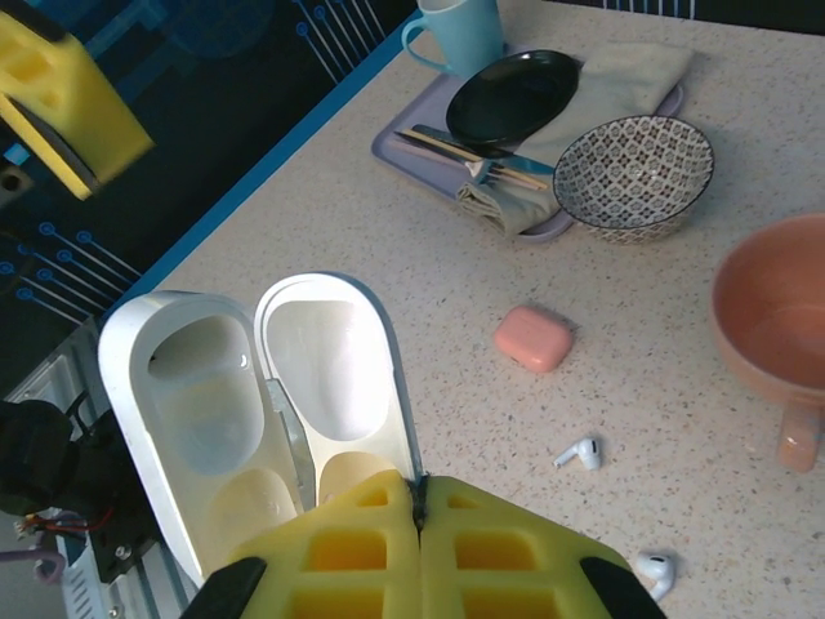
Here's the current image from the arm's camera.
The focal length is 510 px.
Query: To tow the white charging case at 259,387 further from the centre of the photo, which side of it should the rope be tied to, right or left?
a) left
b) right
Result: a
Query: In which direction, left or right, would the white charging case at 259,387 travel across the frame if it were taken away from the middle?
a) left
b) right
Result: a
